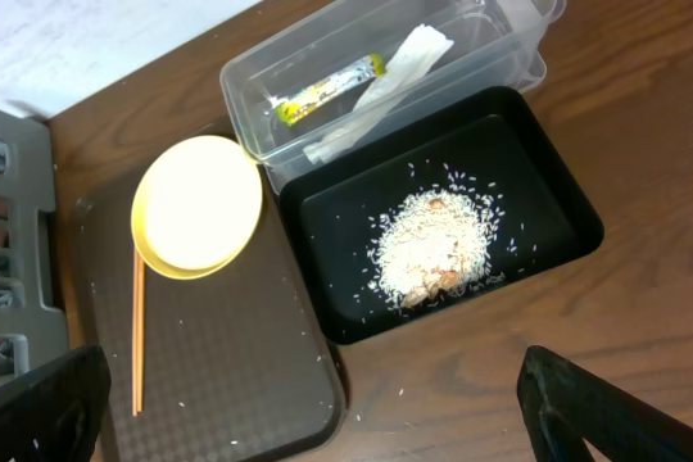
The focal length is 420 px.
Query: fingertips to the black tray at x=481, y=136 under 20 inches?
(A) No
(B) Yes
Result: B
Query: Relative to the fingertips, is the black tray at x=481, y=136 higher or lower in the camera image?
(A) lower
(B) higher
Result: B
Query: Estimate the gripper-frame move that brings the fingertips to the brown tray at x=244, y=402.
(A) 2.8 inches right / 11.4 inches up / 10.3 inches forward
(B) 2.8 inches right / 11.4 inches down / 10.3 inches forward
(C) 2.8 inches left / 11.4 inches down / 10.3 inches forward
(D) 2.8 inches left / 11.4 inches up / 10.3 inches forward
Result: C
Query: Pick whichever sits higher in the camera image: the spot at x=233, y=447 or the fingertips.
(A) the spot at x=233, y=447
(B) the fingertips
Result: B
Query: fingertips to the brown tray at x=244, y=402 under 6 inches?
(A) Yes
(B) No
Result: B
